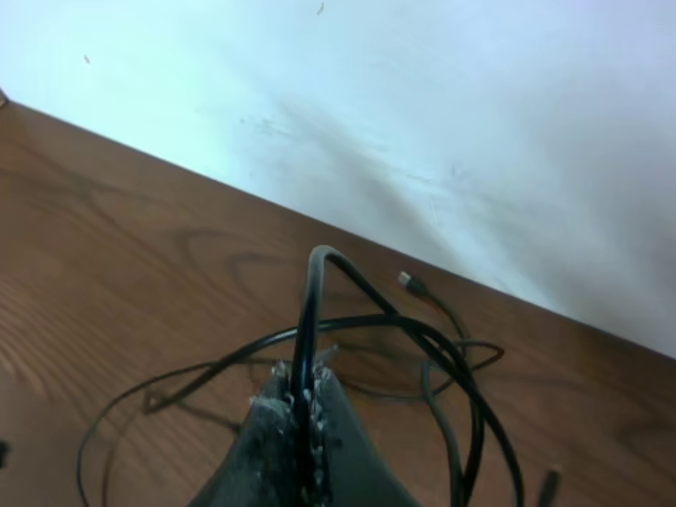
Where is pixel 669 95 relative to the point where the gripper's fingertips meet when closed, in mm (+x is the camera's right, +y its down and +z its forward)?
(202, -126, 190)

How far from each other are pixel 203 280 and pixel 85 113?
1.209ft

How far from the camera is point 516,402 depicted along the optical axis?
470 millimetres

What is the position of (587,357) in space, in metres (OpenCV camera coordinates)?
(0.251, 0.105, 0.489)

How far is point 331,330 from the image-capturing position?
19.91 inches

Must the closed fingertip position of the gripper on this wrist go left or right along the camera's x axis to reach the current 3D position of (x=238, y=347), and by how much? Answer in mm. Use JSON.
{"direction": "left", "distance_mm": 104}

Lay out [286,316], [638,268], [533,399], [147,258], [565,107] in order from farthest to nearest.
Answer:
[147,258], [286,316], [533,399], [638,268], [565,107]

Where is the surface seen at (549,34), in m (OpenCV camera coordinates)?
(0.126, -0.131, 0.286)

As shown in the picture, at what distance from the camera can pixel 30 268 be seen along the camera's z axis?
0.591 metres

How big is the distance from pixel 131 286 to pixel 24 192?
28.6 centimetres

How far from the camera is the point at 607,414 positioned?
0.460 metres

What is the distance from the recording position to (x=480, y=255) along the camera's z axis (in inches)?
19.43

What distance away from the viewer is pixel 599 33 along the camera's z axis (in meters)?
0.274

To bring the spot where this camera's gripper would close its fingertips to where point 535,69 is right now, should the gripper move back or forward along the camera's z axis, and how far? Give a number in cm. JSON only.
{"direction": "forward", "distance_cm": 21.3}

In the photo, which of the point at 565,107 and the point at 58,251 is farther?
the point at 58,251

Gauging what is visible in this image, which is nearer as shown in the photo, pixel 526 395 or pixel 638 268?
pixel 638 268

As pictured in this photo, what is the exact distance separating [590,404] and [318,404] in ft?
1.555

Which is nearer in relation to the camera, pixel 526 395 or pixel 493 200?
pixel 493 200

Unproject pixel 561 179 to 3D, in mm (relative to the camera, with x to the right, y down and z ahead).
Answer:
(170, -57, 368)

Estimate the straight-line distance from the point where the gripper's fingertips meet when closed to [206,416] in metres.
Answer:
0.426

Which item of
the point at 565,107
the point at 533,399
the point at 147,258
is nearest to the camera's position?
the point at 565,107

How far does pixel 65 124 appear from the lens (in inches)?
29.37

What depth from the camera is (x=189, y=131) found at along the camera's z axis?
0.579 metres

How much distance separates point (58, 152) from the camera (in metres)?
0.711

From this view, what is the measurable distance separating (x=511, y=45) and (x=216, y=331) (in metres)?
0.406

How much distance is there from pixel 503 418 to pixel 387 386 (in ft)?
0.370

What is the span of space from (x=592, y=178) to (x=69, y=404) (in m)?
0.556
